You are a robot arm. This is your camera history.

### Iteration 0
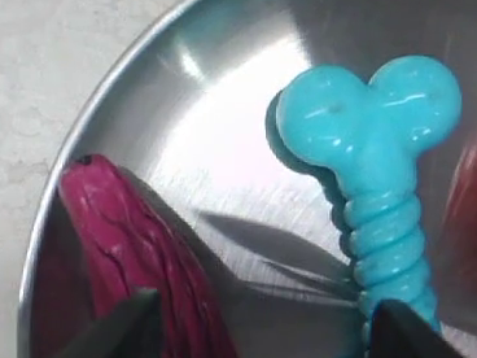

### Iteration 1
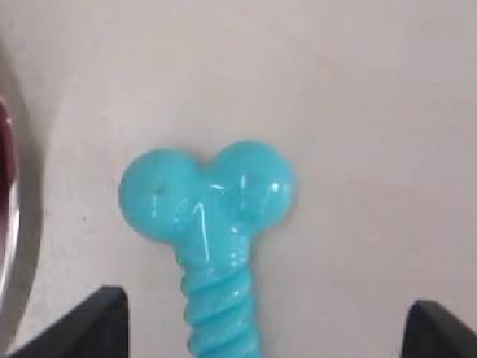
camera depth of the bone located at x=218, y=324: 21.2 cm
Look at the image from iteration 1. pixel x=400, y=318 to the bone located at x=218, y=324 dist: 7.2 cm
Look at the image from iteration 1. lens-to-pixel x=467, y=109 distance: 24.4 cm
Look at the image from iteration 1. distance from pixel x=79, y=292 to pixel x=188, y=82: 8.7 cm
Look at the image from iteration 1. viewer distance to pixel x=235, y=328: 21.3 cm
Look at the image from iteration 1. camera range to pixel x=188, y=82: 23.9 cm
